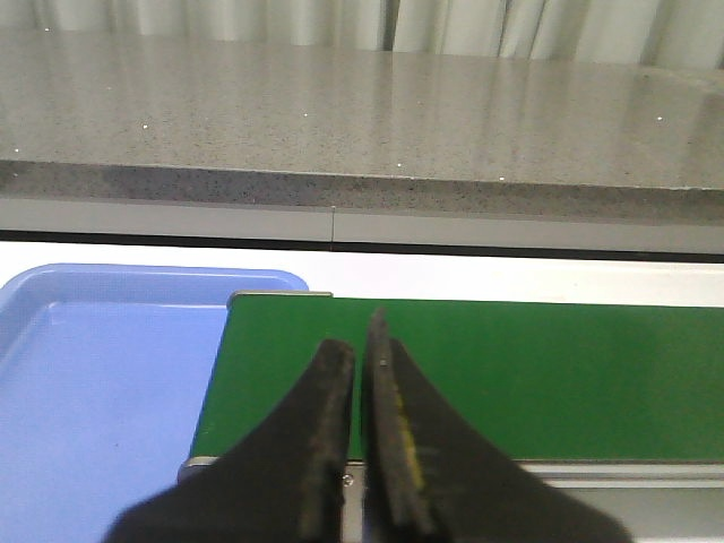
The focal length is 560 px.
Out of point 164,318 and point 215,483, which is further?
point 164,318

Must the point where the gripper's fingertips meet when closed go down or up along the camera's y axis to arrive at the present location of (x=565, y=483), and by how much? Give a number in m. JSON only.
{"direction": "down", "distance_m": 0.103}

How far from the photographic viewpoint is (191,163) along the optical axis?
571mm

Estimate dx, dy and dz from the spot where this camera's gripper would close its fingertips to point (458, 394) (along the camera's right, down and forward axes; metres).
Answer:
(0.061, 0.059, 0.236)

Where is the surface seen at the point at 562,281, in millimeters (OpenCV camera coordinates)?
(214, 35, 599)

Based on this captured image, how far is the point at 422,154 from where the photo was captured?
633 mm

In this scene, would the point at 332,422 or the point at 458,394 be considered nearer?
the point at 332,422

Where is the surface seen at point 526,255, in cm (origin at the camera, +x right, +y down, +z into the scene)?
(18.7, 0.7, 63.6)

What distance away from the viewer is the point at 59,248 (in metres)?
0.60

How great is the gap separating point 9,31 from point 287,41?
1.634ft

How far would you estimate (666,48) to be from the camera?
1.09 m

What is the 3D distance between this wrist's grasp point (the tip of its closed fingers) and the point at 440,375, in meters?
0.26

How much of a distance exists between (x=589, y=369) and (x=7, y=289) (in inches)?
18.24

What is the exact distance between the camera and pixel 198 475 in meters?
0.06

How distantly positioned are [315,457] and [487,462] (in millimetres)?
21

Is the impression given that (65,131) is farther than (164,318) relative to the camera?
Yes

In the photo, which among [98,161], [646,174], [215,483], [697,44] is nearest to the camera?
[215,483]

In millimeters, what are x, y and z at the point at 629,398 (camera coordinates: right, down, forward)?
(169, 95, 357)

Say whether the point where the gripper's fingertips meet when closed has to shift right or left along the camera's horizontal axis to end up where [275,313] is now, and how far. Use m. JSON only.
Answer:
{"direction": "left", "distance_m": 0.064}

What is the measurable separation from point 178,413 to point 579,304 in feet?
1.04

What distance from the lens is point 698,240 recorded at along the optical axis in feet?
2.07

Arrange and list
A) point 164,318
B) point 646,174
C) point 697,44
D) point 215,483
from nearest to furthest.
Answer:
1. point 215,483
2. point 164,318
3. point 646,174
4. point 697,44

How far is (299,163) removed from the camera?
59.0 cm

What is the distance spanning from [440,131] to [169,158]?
1.073 ft

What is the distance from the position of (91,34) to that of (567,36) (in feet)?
2.89

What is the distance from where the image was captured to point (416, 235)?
0.62m

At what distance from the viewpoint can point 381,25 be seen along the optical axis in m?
1.02
